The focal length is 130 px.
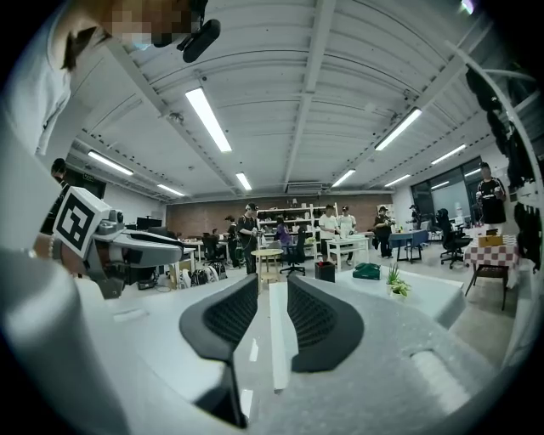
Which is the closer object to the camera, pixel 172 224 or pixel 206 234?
pixel 206 234

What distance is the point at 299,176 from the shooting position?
4004 millimetres

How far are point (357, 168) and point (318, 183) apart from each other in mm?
1373

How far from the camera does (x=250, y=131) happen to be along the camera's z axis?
203.5cm

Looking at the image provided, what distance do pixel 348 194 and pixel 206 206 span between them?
567.6 cm

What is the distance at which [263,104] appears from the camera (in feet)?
4.895

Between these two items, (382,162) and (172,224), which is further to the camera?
(172,224)

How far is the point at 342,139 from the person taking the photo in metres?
2.249

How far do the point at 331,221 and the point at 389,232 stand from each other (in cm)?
168.2

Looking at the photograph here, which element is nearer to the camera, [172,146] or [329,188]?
[172,146]

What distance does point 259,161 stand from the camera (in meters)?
3.057

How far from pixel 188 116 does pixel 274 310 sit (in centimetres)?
250.1

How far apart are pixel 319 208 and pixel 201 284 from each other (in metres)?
4.046

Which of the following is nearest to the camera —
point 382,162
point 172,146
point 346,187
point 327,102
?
point 327,102

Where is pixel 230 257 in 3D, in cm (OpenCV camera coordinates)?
(-134.6, 140.1, 390.0)

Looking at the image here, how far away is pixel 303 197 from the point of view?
15.205 feet

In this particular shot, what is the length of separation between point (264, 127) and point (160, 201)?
549.8 cm

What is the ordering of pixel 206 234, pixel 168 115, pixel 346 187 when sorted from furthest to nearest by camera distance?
pixel 346 187 > pixel 206 234 > pixel 168 115

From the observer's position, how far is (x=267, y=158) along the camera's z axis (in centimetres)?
296.5

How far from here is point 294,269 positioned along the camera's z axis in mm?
2903

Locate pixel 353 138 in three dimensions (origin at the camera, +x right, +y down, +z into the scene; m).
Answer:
(1.654, -1.570, 2.162)

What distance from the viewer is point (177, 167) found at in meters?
2.867

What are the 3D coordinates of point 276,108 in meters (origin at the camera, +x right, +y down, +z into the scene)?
(0.059, -1.568, 1.583)
